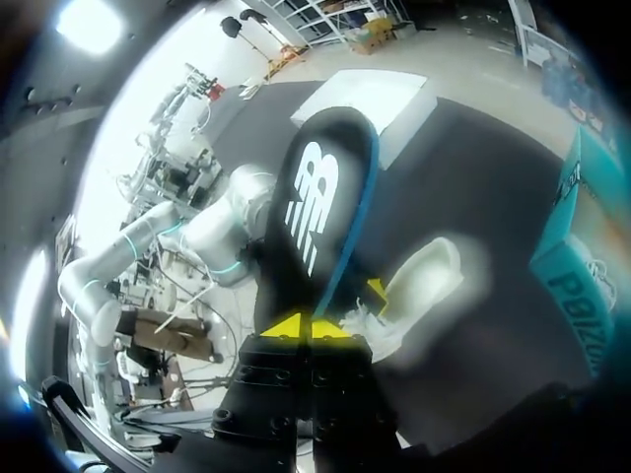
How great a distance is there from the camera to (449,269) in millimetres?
255

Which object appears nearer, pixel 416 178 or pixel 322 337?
pixel 322 337

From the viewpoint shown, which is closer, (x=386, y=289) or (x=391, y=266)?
(x=386, y=289)

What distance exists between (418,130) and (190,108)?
4250 mm

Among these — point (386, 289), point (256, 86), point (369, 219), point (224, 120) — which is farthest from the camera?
point (224, 120)

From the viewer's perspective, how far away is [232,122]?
4.507 feet

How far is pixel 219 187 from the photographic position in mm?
2875

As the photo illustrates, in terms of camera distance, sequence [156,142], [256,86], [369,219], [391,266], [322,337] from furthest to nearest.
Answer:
1. [256,86]
2. [156,142]
3. [369,219]
4. [391,266]
5. [322,337]

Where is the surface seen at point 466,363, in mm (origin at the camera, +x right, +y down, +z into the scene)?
(278, 219, 236)

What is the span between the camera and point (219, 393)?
1623 mm

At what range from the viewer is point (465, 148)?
0.346 meters

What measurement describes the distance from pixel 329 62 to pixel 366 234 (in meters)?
3.537

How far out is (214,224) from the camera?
0.328m

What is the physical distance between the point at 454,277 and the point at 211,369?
243.0 centimetres

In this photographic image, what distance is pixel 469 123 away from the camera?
346 mm

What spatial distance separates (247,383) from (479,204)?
45.4 centimetres

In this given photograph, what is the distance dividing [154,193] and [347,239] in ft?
7.034

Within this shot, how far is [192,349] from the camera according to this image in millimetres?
1626

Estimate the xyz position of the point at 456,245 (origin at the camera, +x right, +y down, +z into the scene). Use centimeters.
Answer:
(27.8, 1.3, 32.0)

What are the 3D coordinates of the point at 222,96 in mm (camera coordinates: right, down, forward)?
(-1358, -2235, 2490)

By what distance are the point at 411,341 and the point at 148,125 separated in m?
1.635

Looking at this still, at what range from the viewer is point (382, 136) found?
391 millimetres

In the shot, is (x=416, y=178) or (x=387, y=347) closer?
(x=387, y=347)
